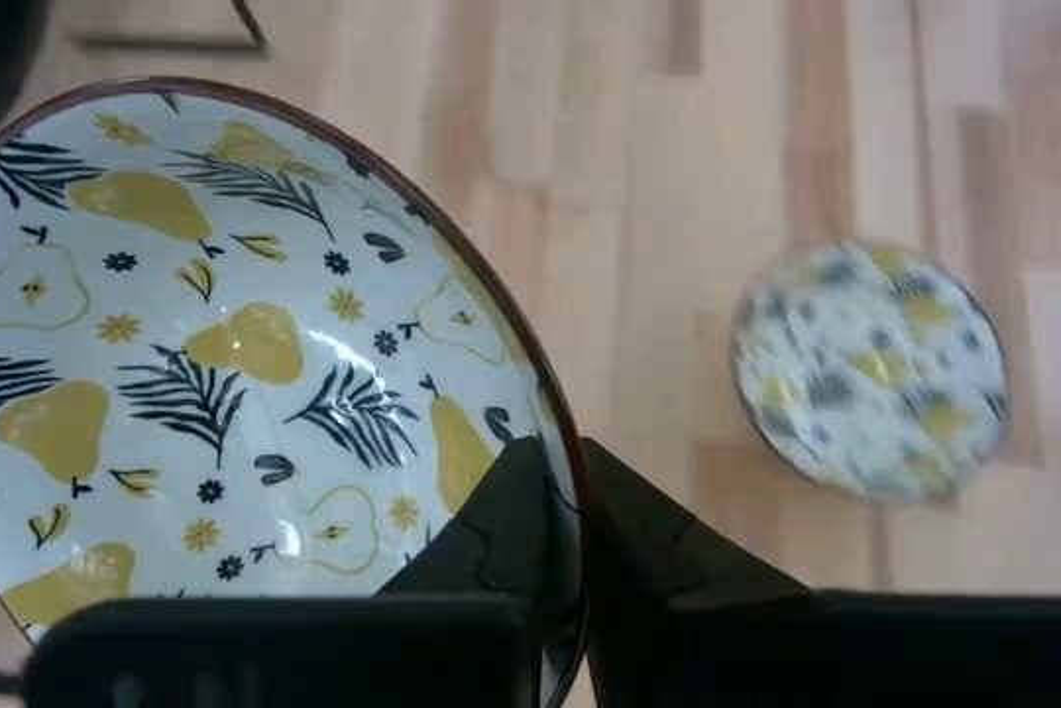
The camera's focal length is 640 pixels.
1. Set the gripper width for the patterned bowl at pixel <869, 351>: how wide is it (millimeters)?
about 120 mm
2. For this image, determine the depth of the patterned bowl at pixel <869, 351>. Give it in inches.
about 13.2 in
